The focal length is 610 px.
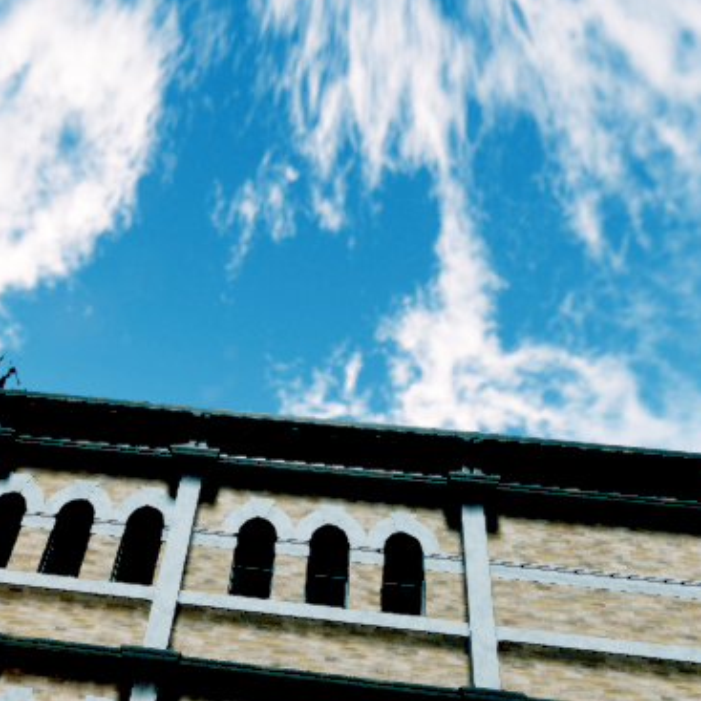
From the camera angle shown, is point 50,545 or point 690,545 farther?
point 690,545

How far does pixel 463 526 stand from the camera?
323 inches

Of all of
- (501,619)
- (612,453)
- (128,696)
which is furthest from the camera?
(612,453)

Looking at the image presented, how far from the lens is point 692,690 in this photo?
7.26 meters

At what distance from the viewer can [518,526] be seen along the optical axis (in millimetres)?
8482

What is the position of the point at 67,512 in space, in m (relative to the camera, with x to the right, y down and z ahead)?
(-4.01, 2.36, 7.97)

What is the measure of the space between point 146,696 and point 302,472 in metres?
3.51

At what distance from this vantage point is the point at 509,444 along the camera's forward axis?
8989 mm

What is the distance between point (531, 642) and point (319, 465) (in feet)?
11.4

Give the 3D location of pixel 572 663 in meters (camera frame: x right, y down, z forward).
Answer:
(2.62, 3.84, 7.29)

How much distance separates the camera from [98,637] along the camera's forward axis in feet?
22.1

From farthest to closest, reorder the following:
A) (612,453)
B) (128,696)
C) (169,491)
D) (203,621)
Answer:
(612,453)
(169,491)
(203,621)
(128,696)

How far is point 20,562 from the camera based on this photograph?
7231mm

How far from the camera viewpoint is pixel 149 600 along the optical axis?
7102 mm

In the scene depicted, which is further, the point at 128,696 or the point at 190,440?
the point at 190,440

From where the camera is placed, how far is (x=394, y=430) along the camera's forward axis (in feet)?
29.1

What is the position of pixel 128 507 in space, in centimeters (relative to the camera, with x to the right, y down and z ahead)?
(-309, 225, 794)

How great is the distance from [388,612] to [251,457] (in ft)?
9.42

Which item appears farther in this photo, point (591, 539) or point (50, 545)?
point (591, 539)

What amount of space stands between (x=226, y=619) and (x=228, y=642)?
284 millimetres

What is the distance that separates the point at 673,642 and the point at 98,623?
7.06 m

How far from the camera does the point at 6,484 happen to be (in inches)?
313

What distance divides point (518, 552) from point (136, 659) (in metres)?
5.08
